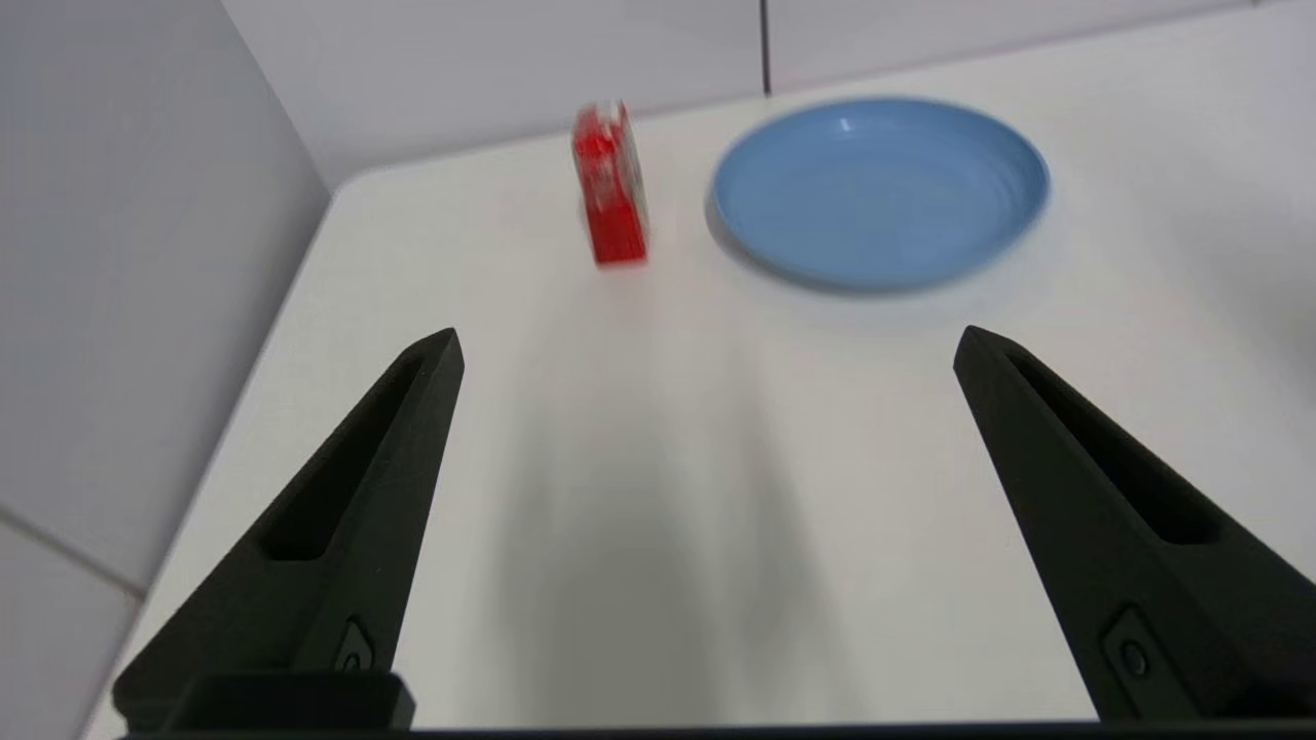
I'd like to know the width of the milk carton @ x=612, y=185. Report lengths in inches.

1.4 inches

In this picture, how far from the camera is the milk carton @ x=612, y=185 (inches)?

15.1 inches

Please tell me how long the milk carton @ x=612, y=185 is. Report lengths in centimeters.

9.5 centimeters

